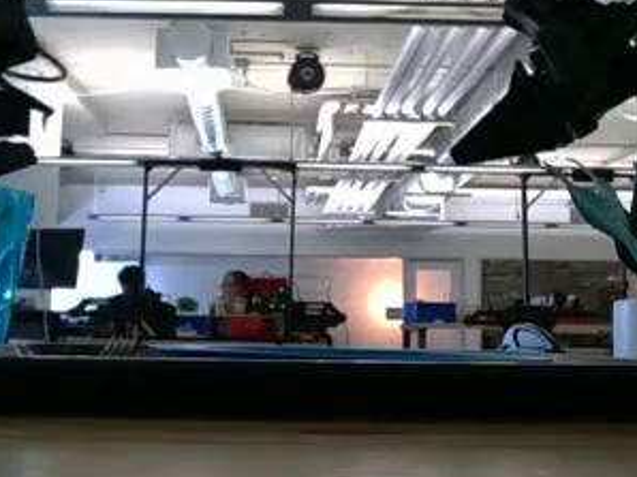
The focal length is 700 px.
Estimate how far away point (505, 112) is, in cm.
49.0
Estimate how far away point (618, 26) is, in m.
0.467
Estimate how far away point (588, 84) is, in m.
0.411
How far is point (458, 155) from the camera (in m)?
0.509
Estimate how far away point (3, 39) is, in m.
0.632
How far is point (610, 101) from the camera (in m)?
0.479
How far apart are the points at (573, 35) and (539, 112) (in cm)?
6.5
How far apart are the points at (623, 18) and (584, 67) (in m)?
0.089
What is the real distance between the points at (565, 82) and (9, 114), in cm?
47.7
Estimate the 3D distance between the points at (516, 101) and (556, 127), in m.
0.039
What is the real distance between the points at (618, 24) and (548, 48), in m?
0.089
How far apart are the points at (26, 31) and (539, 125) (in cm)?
46.2
